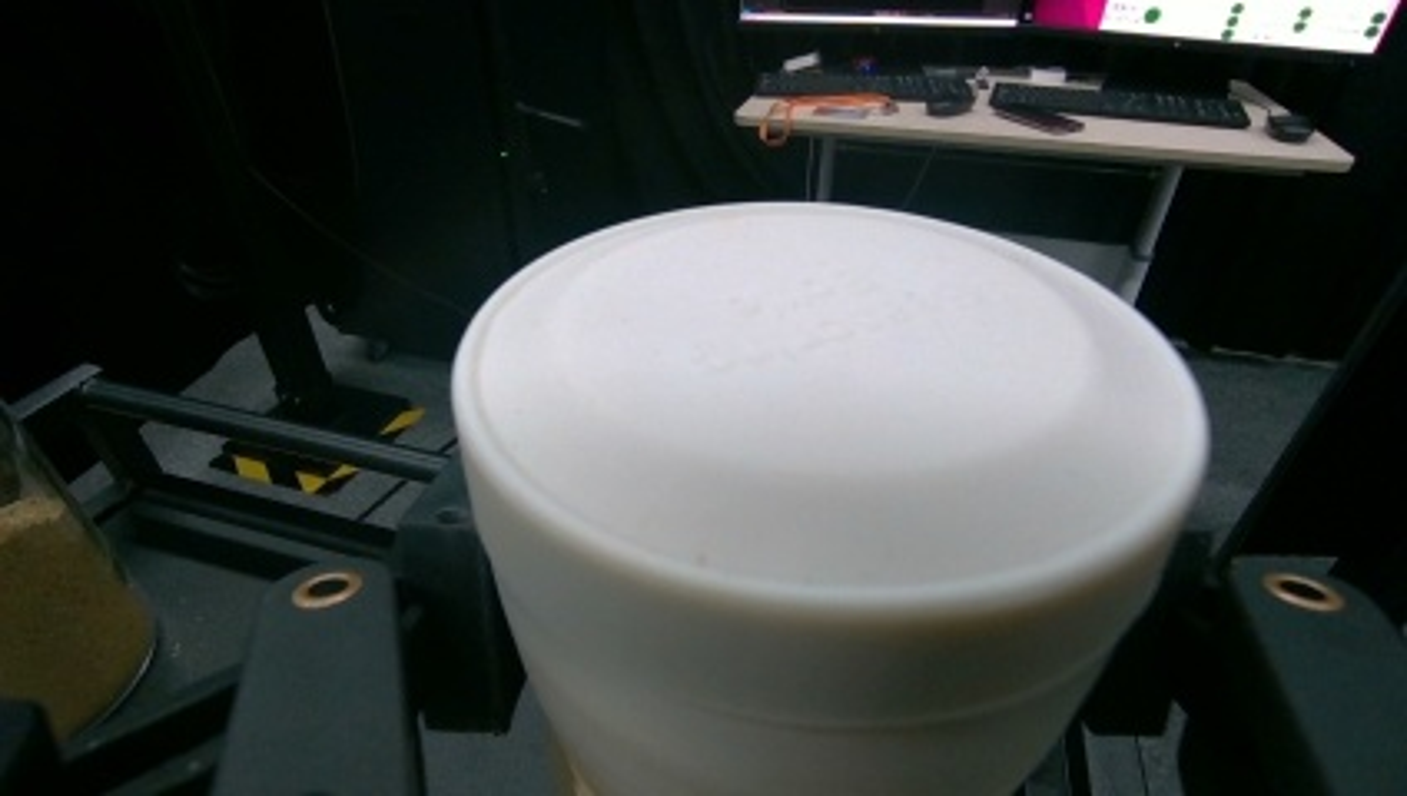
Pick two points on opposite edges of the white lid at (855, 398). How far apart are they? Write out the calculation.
Real size ≈ 6.7 cm
Edges: (455, 379), (1204, 416)
Size in pixels = √((1204 − 455)² + (416 − 379)²) = 750 px
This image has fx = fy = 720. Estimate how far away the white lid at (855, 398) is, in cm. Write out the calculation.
Distance from the camera = focal length × real size / size in pixels = 720 × 6.7 / 750 = 6.4 cm
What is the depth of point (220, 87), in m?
1.26
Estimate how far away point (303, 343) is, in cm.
158.0
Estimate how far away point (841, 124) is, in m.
1.39
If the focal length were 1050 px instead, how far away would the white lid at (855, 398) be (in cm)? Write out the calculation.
Distance from the camera = focal length × real size / size in pixels = 1050 × 6.7 / 750 = 9.4 cm
